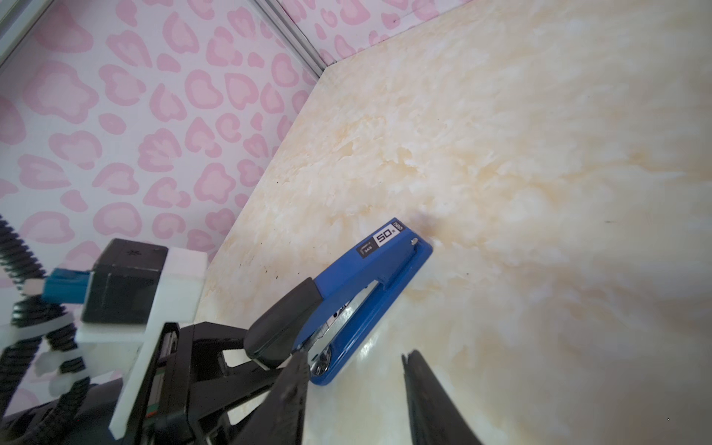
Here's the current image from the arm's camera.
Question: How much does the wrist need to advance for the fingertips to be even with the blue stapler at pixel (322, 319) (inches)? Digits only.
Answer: 2.9

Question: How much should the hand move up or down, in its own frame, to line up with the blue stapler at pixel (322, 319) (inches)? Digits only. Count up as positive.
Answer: -2.1

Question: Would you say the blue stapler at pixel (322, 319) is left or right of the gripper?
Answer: left

